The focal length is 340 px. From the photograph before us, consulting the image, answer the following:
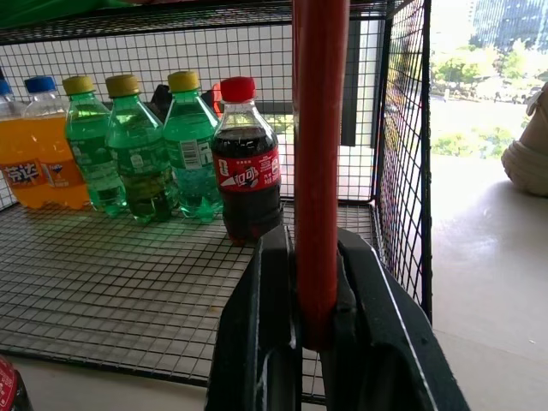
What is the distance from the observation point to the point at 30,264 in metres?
0.329

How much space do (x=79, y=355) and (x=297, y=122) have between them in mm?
247

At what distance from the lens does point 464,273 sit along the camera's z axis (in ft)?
0.957

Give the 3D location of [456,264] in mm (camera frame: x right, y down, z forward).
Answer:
(171, 57, 304)

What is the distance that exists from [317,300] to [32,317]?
0.291 metres

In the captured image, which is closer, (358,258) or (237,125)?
(358,258)

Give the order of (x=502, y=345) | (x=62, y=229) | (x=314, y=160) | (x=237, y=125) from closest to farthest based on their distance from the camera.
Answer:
(x=314, y=160) → (x=502, y=345) → (x=237, y=125) → (x=62, y=229)

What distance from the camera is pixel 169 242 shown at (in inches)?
13.79

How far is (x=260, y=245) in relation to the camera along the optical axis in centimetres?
8.0

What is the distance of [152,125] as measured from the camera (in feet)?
1.152

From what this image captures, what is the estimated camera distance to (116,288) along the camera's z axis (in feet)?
0.950

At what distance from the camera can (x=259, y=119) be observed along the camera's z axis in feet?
0.973

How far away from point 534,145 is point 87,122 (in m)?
0.518

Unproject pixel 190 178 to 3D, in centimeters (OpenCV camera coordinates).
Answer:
(-8.3, -2.5, 35.3)

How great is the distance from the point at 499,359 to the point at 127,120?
0.372 meters

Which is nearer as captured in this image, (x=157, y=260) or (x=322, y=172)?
(x=322, y=172)

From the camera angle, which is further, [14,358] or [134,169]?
[134,169]

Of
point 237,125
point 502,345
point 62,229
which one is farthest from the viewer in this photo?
point 62,229

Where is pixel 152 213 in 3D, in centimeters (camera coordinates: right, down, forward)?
(-13.2, 1.3, 37.8)

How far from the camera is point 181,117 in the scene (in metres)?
0.337

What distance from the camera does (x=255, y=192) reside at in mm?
300

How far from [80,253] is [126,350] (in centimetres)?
15.6

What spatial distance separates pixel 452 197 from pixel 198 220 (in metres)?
0.315
